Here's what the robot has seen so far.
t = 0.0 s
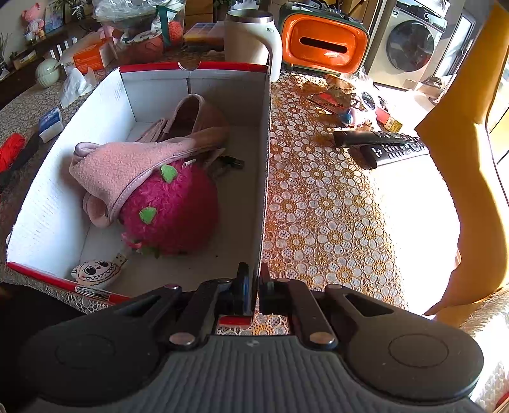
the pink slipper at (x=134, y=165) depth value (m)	0.186
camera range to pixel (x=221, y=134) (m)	0.256
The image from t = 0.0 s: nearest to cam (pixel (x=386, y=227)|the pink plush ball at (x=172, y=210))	pink plush ball at (x=172, y=210)
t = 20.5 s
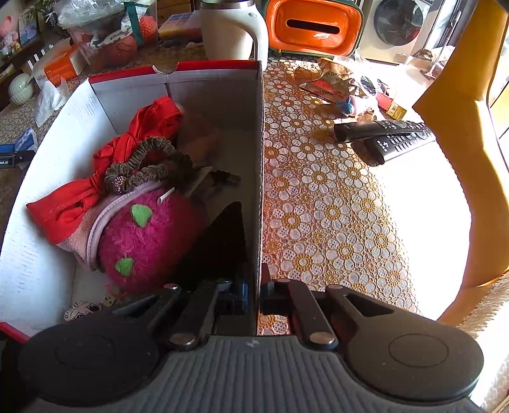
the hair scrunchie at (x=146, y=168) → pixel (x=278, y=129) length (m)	0.183
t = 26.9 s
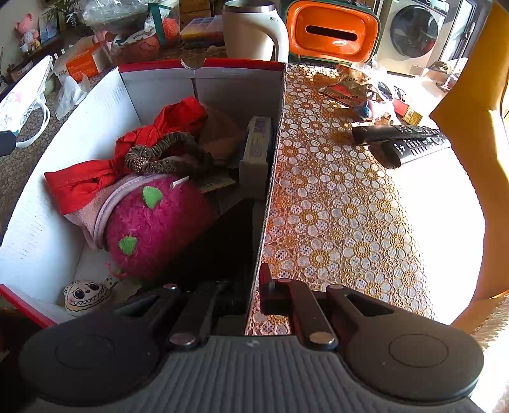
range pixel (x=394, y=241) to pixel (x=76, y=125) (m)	0.347
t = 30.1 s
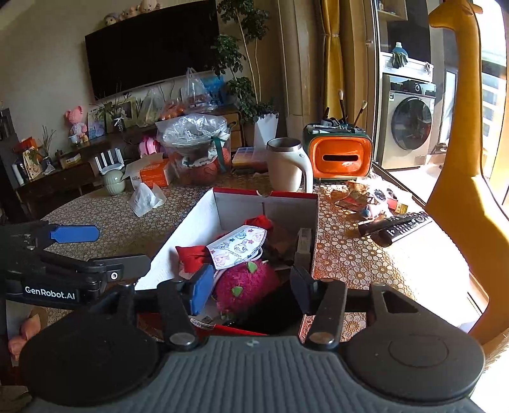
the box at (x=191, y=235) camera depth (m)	0.388
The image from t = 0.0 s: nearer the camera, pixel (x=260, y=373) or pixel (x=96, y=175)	pixel (x=260, y=373)
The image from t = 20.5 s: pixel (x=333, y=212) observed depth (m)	0.242
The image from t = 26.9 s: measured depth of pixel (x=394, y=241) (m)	0.202
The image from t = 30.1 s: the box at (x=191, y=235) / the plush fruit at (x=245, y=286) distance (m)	0.141
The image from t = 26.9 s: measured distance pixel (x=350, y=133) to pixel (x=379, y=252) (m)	0.165
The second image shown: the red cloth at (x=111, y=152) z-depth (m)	0.168
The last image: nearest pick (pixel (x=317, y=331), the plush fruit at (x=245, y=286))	pixel (x=317, y=331)
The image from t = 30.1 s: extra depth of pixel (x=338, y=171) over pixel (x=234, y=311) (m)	0.328
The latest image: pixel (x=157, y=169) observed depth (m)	0.662
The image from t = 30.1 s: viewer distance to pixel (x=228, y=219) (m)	0.460
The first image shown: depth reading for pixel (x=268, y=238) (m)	0.236
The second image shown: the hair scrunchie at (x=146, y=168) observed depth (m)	0.168
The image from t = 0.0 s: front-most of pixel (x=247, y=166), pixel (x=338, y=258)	pixel (x=338, y=258)
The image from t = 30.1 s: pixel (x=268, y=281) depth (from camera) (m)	0.314
